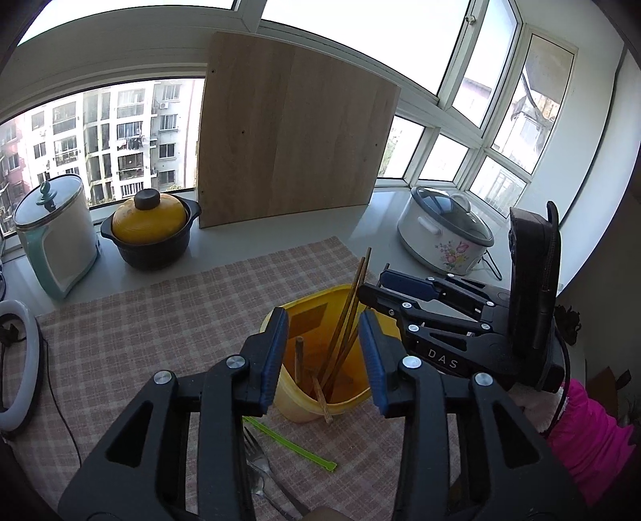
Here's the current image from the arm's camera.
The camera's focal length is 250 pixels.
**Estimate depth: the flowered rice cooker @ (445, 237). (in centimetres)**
about 53.5 centimetres

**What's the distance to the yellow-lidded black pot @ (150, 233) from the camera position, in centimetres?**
about 33.0 centimetres

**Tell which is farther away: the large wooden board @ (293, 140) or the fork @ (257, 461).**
the large wooden board

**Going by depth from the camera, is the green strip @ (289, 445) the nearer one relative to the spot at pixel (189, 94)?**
yes

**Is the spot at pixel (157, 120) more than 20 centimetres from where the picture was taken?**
yes

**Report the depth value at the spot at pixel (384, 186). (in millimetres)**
about 1008 millimetres

